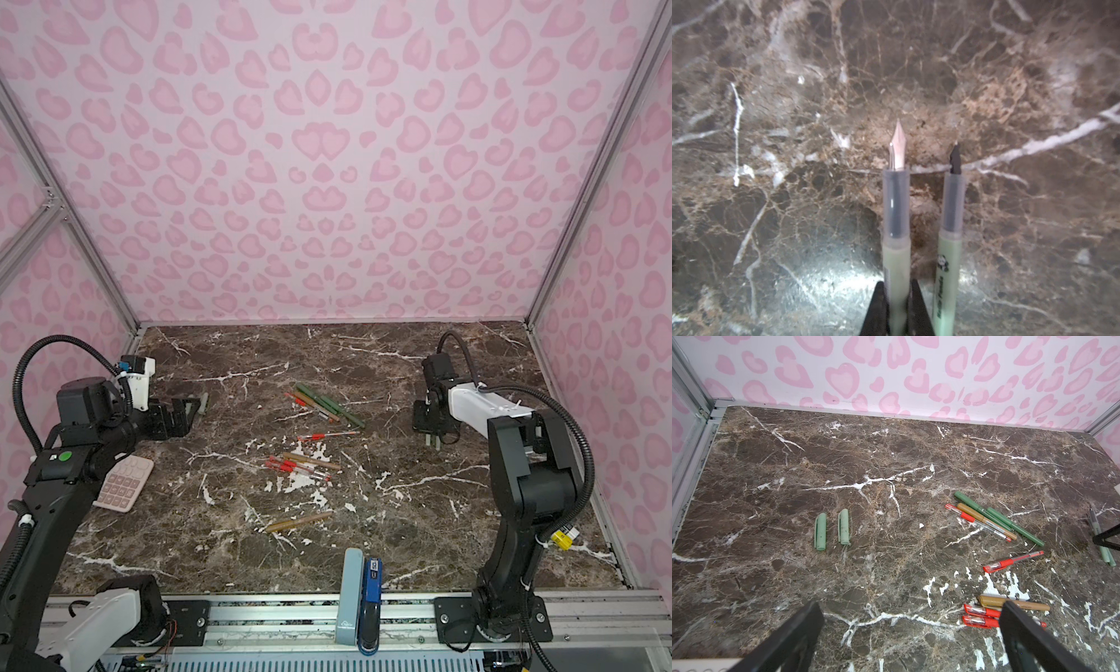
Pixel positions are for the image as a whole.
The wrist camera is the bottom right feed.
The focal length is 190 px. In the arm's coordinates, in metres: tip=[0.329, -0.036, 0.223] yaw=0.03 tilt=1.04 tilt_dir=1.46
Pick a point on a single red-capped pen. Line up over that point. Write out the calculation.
Single red-capped pen: pixel (1011, 561)
Where the gripper would land: (875, 620)
Gap right in the image ≈ 0.250 m
Gap up in the image ≈ 0.094 m
Image right, in the arm's axes = (cos(yaw), sin(yaw)) = (cos(0.03), sin(0.03)) = (1.000, 0.030)
Image up, in the arm's axes = (-sin(yaw), cos(yaw)) = (-0.030, 1.000)
Move = gap right × image right + gap up × image up = 0.250 × (1.000, 0.030) + 0.094 × (-0.030, 1.000) = (0.247, 0.102) m
Target = tip + move = (0.329, -0.036) + (0.247, 0.102) = (0.576, 0.066) m
Distance to move = √(0.247² + 0.102²) = 0.267 m
Lined up before the move (within 0.02 m)? 0.267 ≥ 0.02, so no
